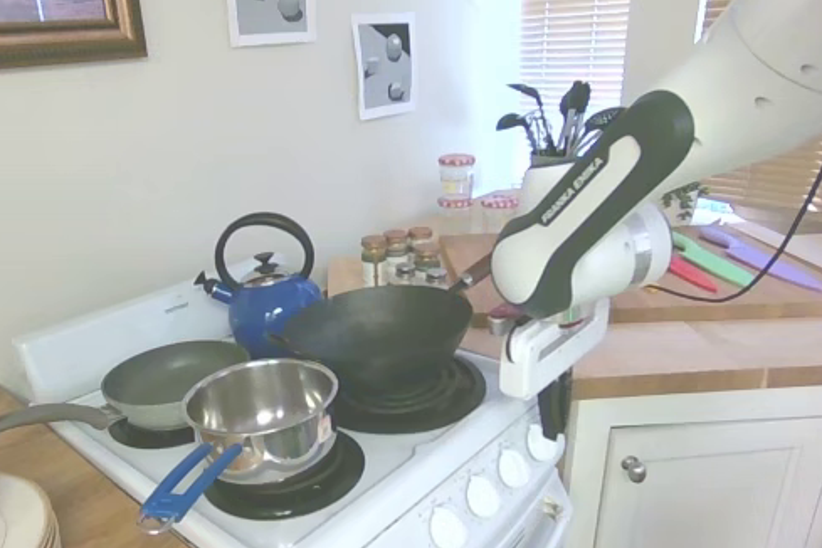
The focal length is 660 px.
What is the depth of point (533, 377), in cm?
74.2
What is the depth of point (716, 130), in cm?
45.9
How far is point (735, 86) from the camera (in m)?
0.445
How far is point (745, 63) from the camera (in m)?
0.437
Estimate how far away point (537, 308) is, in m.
0.620
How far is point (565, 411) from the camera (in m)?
0.830
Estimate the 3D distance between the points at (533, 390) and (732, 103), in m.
0.381
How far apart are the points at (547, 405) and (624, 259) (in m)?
0.264
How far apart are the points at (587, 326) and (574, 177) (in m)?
0.316
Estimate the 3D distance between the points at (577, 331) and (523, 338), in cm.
11.2
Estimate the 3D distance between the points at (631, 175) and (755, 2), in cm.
13.0
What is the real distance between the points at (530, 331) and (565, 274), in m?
0.160
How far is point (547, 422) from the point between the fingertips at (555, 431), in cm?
2.0
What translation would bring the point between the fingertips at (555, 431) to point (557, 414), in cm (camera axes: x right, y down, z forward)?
-0.8, -2.6, -2.9
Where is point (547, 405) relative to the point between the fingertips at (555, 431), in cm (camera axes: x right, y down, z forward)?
-1.9, -3.6, -2.4
